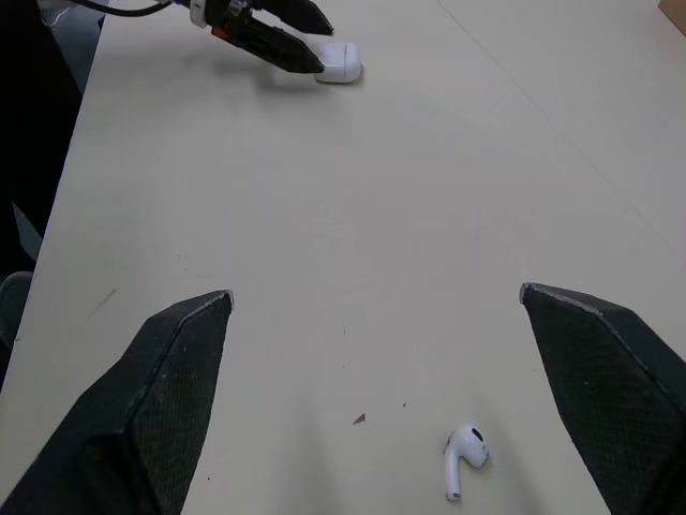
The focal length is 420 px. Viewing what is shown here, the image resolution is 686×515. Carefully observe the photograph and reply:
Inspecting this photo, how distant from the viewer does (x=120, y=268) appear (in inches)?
9.46

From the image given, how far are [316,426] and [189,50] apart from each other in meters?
0.360

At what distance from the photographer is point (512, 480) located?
0.558 ft

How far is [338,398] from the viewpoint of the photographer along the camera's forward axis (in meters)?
0.195

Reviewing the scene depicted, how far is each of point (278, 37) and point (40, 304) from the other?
266 millimetres

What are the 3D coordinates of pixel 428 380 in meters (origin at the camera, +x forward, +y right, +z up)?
(0.199, 0.041, -0.059)

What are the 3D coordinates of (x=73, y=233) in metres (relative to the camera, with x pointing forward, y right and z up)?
(0.257, -0.166, 0.015)

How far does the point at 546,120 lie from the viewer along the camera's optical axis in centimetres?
36.3

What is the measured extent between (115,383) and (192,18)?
0.377 meters

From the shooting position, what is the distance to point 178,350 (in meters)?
0.072

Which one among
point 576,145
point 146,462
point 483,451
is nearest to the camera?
point 146,462

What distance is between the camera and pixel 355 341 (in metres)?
0.214

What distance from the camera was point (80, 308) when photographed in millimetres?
224

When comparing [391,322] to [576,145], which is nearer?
[391,322]

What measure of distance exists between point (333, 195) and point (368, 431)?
0.507ft

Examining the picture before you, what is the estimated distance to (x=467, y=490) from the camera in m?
0.170

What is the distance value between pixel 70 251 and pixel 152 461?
231 mm

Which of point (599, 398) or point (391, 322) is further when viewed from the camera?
point (391, 322)

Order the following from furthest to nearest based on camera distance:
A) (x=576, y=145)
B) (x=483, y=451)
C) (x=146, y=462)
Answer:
(x=576, y=145) → (x=483, y=451) → (x=146, y=462)

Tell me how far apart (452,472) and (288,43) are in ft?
1.097

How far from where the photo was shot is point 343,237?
259 millimetres

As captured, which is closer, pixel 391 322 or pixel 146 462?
pixel 146 462

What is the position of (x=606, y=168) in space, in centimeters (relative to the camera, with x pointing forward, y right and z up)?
(32.2, 20.4, 6.8)
